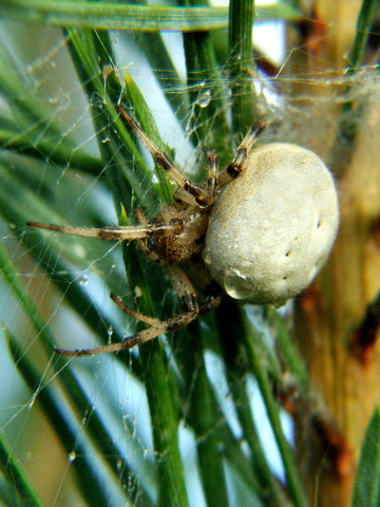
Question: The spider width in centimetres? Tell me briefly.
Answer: roughly 1.6 centimeters

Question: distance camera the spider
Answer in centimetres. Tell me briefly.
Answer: Close to 4.6 centimeters.

